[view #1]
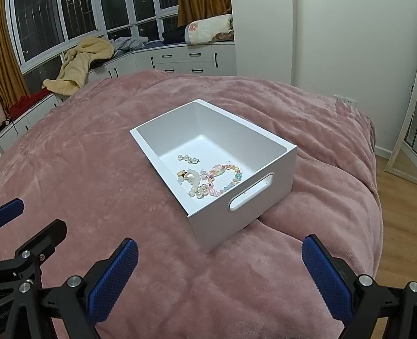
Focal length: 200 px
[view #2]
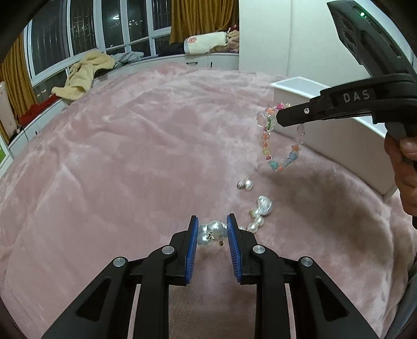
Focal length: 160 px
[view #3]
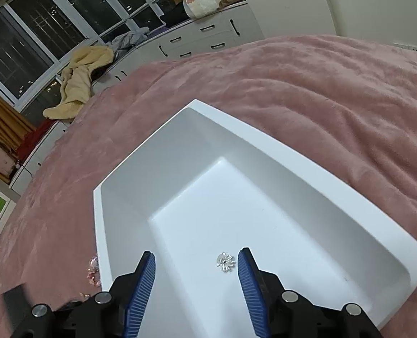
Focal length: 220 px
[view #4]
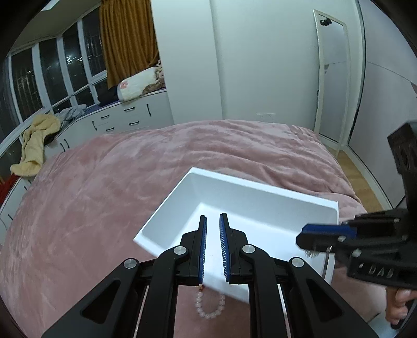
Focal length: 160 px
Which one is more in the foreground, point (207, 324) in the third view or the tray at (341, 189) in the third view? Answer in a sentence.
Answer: The tray at (341, 189) in the third view is the nearer one.
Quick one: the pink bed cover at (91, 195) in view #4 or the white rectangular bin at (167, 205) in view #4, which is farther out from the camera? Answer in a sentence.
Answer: The pink bed cover is more distant.
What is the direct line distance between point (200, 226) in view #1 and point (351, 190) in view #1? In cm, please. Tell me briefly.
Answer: Just about 27.0 cm.
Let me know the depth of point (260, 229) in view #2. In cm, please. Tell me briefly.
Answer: Roughly 16.8 cm from the viewpoint.
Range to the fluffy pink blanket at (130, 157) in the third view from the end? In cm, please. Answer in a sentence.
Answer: It's roughly 23.8 cm from the lens.
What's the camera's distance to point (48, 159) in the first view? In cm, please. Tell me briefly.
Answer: Approximately 54.8 cm.
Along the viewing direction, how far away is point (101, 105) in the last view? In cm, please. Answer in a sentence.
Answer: It's 142.8 cm away.
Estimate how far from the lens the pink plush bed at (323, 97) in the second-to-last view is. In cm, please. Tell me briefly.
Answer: Approximately 28.1 cm.
